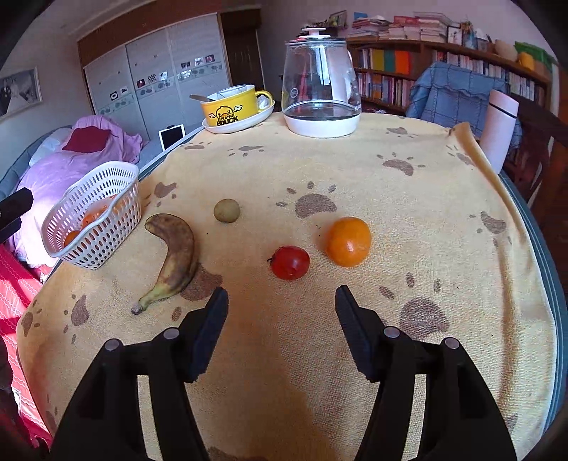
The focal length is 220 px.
To bring the small red tomato near (290, 261) to the banana, is the motion to the right or to the left in the image?
A) right B) left
B)
Quick check: is the small red tomato near (290, 261) more than 50 mm wide?
A) Yes B) No
B)
From what you can see, is the small brownish round fruit near (227, 210) too wide to fit between fingers opened to 61 mm?
A) No B) Yes
A)
